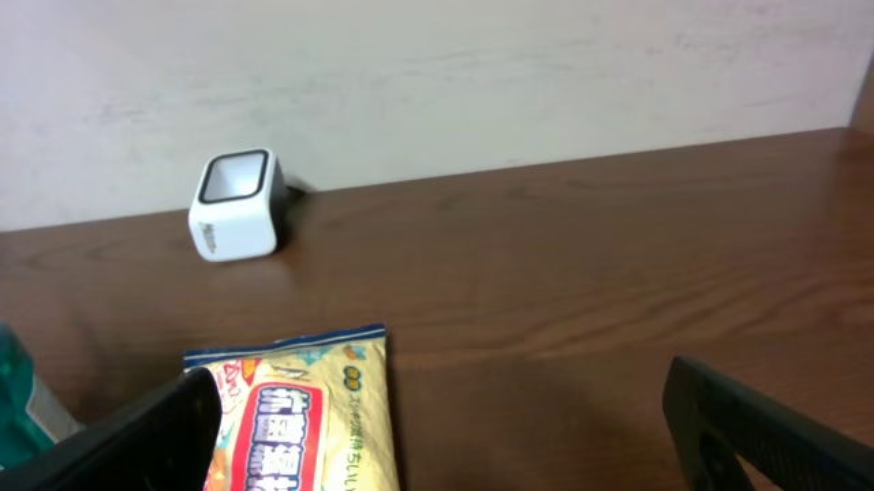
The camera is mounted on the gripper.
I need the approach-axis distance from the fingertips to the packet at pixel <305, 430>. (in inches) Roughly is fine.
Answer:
about 4 inches
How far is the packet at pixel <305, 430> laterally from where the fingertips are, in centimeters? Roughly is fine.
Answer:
left by 7 centimeters
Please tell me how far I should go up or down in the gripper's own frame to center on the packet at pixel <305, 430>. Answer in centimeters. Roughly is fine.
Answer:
down by 12 centimeters
